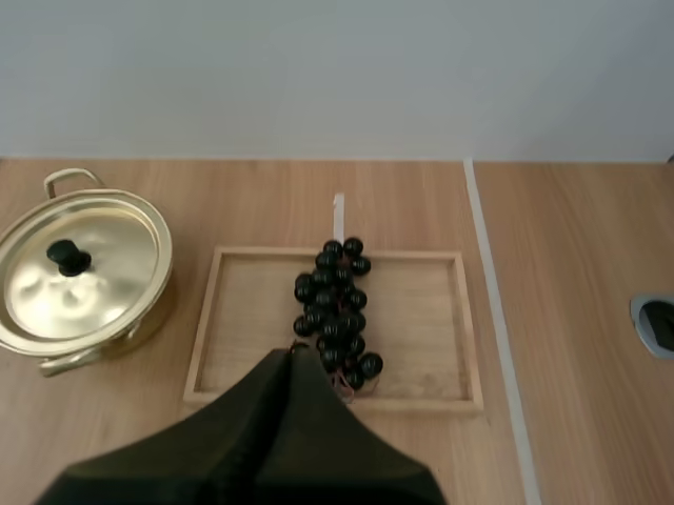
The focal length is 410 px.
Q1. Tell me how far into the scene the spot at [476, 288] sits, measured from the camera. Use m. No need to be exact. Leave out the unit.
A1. 0.43

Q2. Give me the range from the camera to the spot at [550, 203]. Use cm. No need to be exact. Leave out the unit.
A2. 49

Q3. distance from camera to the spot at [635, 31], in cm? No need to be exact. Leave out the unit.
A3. 38

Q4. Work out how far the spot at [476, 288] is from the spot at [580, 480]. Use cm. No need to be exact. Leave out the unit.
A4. 19

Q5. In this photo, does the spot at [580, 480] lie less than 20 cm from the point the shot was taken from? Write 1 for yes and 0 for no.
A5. 0

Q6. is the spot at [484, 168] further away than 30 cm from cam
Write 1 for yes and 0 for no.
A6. 1

